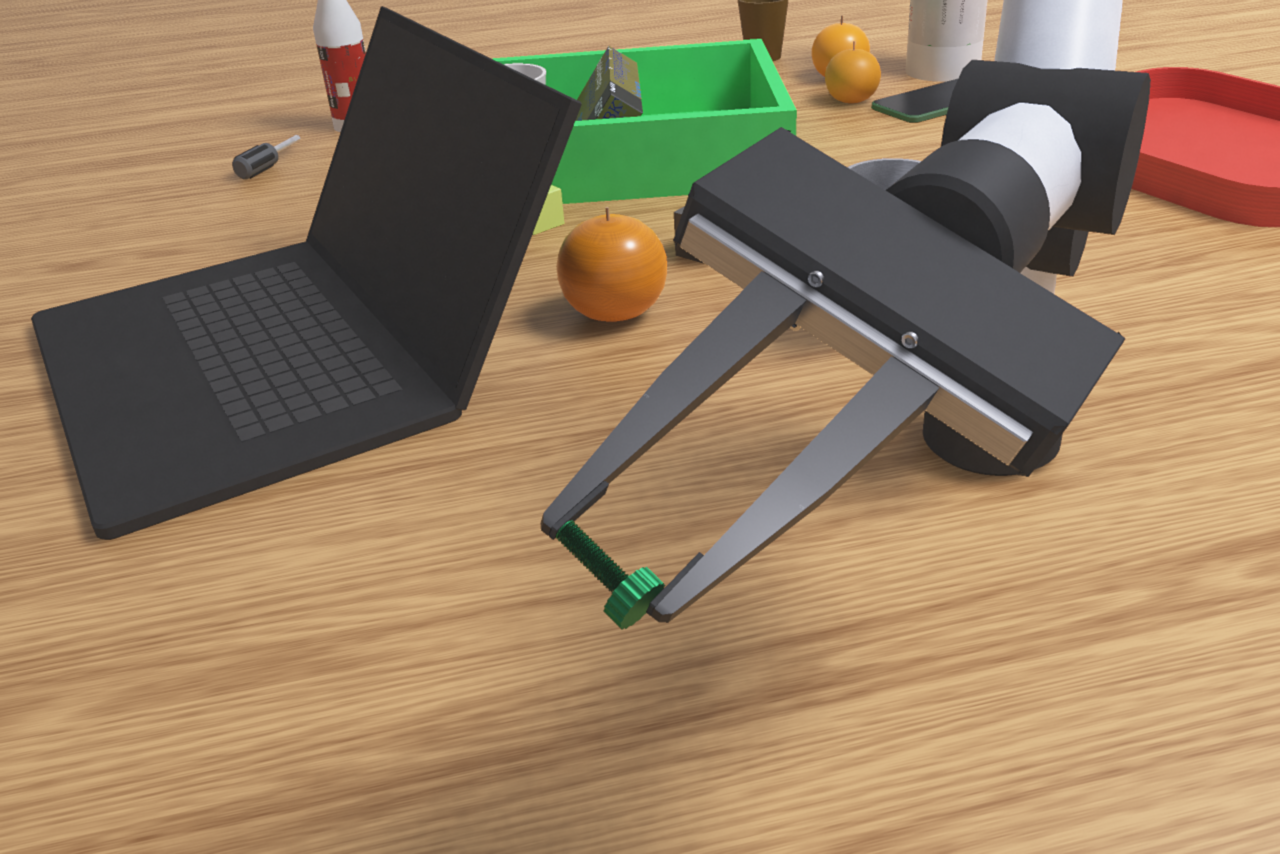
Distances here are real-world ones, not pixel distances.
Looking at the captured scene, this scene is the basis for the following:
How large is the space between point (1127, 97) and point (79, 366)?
0.731 metres

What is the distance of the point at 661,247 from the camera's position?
84.6cm

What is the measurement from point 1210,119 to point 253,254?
3.153 feet

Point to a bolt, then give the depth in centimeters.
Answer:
(622,587), 25.1 centimeters

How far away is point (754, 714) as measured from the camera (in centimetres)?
52.7

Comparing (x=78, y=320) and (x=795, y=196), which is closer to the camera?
(x=795, y=196)

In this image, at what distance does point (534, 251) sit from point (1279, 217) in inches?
24.64

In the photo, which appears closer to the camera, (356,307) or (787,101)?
(356,307)

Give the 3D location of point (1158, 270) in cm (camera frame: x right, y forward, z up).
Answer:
(40.8, 88.5, 12.3)

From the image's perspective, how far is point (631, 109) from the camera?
106.4 cm

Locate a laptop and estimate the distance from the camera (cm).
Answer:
(323, 306), 89.3 cm

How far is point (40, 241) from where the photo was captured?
3.545ft

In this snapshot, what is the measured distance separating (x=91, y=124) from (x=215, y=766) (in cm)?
113.4

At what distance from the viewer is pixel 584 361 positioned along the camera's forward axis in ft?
2.687

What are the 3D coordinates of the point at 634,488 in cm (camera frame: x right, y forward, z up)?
(-0.3, 68.4, -3.7)

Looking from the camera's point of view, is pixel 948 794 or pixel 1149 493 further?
pixel 1149 493

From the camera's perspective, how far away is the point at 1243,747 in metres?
0.494

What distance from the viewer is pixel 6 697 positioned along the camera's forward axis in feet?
1.859

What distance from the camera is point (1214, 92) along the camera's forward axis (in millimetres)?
1192
